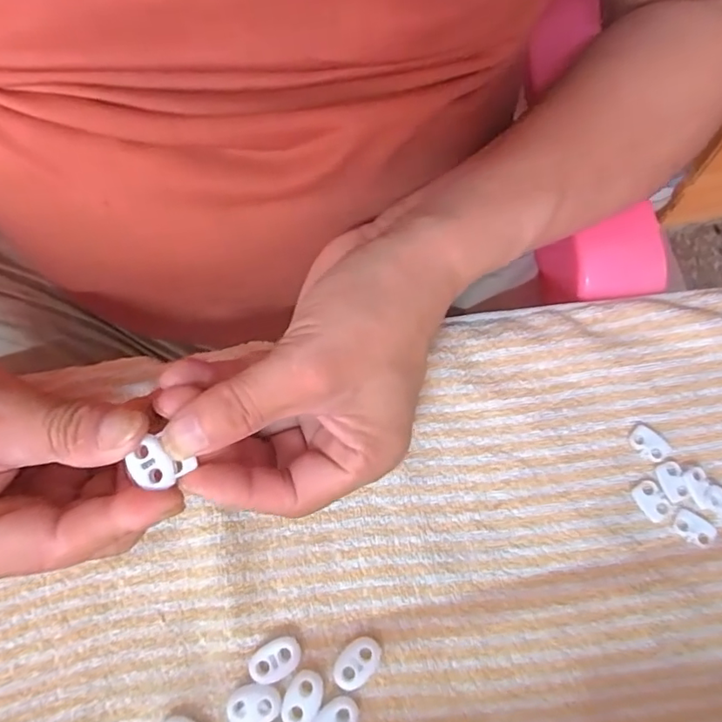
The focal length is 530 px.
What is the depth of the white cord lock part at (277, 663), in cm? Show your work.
Opposite edges: (249, 675), (300, 647)
Real size ≈ 2.5 cm
Size in pixels = √((300 − 249)² + (675 − 647)²) = 58 px
Distance = focal length × real size / size in pixels = 530 × 2.5 / 58 = 22.8 cm
